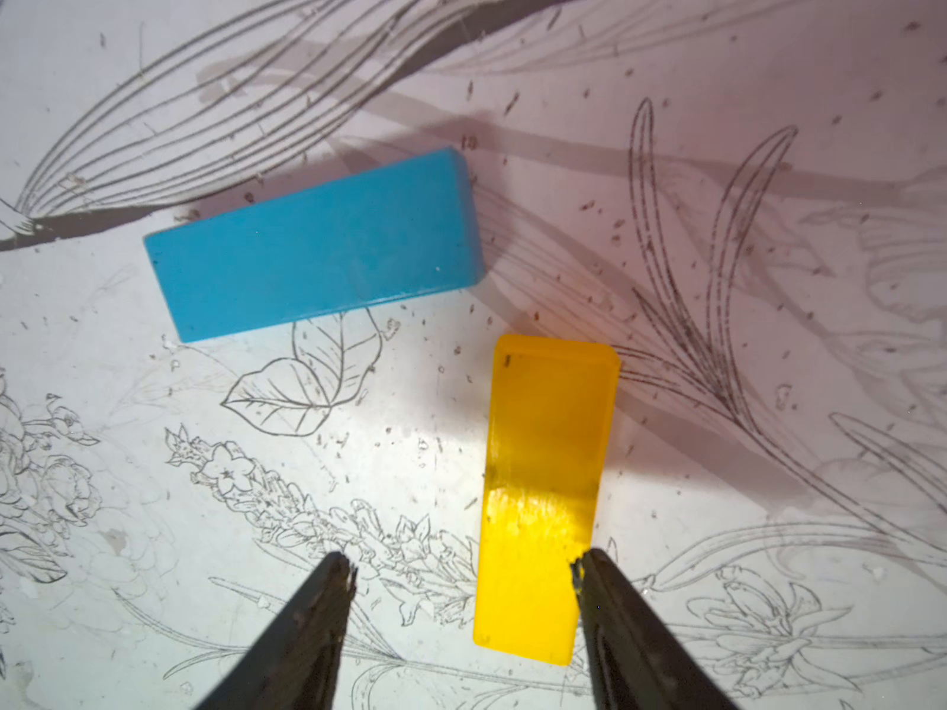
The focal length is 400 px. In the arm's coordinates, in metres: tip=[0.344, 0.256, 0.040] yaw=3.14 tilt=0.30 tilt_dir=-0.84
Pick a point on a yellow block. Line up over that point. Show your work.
Yellow block: pixel (546, 492)
Where the gripper would land: (478, 535)
Gap right in the image ≈ 0.018 m
Gap up in the image ≈ 0.015 m
Image right, in the arm's axes = (cos(yaw), sin(yaw)) = (cos(3.14), sin(3.14)) = (-1.000, 0.002)
Image up, in the arm's axes = (-sin(yaw), cos(yaw)) = (-0.002, -1.000)
Move = gap right × image right + gap up × image up = 0.018 × (-1.000, 0.002) + 0.015 × (-0.002, -1.000) = (-0.018, -0.015) m
New position = tip + move = (0.344, 0.256) + (-0.018, -0.015) = (0.326, 0.241) m
Distance to move = √((-0.018)² + (-0.015)²) = 0.023 m
Lined up before the move (within 0.02 m)? 0.023 ≥ 0.02, so no
